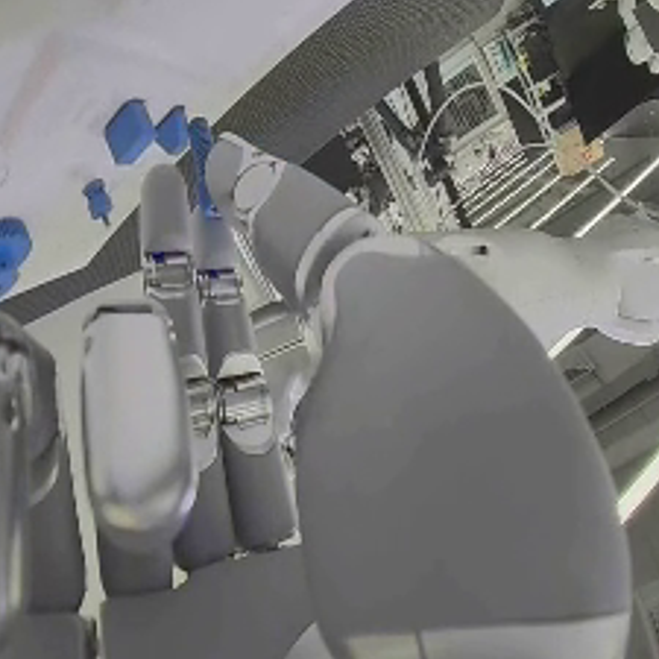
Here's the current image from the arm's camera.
the point at [634, 461] camera range	2585 mm.
less depth (the point at [581, 311] vs the point at [642, 449])	The point at [581, 311].
spatial distance the point at [642, 449] to the point at [581, 311]	3269 mm.
range to the point at [367, 57]	362 mm.
depth reading for the point at [27, 95]	114 mm.
estimated depth of the point at [13, 162]	139 mm.
depth at the point at [440, 171]	713 mm.
distance the point at [367, 57] to the point at [13, 162]	331 mm.
